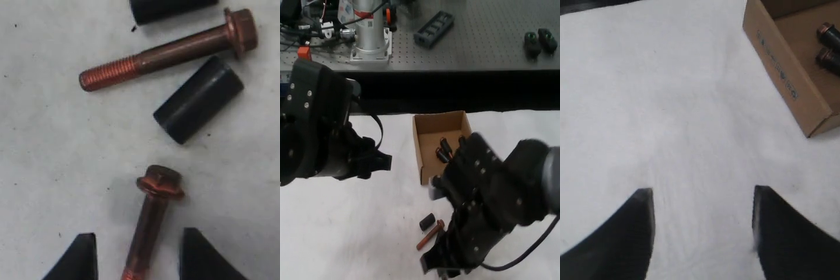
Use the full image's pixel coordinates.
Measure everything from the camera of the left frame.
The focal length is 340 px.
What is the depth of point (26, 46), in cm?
15.3
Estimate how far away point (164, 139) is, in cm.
14.6
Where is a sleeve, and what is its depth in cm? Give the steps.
Location: (197, 100)
Endpoints: (165, 131), (231, 69)
Size in pixels = sqrt((231 - 165)^2 + (131 - 69)^2) = 91 px
Physical size: about 3.3 cm
Depth = focal length * physical size / size in pixels = 340 * 3.3 / 91 = 12.3 cm
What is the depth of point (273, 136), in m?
0.138
